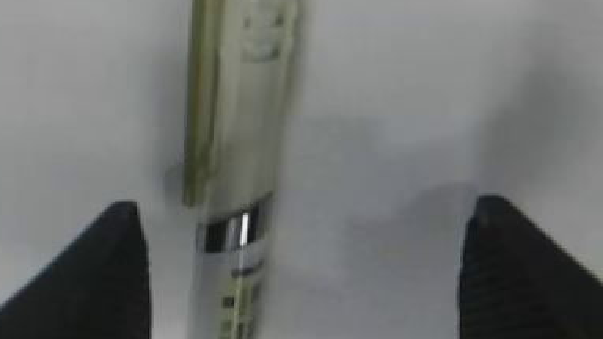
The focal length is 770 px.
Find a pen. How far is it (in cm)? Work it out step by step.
Location: (242, 185)
Opposite edges: (183, 149), (282, 156)
Size in the image = sqrt((282 - 183)^2 + (156 - 149)^2) = 99 px
Actual size: about 1.6 cm
Distance from the camera = focal length * actual size / size in the image = 770 * 1.6 / 99 = 12.4 cm
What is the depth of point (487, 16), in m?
0.116
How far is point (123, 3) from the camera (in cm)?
12.1
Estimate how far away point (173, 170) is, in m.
0.130
